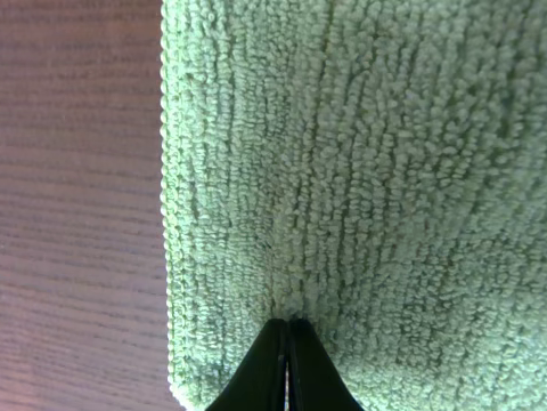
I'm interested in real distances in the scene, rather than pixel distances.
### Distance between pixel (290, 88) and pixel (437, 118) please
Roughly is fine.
1in

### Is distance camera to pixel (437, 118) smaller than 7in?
Yes

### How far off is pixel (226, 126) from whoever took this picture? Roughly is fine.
3in

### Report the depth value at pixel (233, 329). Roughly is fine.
4in

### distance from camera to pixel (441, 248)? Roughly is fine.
3in

